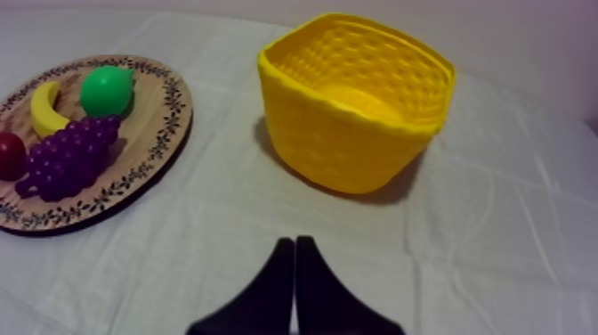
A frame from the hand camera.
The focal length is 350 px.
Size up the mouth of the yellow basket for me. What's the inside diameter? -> 0.217 metres.
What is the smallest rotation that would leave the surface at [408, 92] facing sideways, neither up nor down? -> 11 degrees.
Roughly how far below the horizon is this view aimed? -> 46 degrees.
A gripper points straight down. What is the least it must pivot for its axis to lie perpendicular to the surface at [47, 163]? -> 34 degrees.
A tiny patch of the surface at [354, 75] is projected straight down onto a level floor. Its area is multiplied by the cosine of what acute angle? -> 77 degrees.
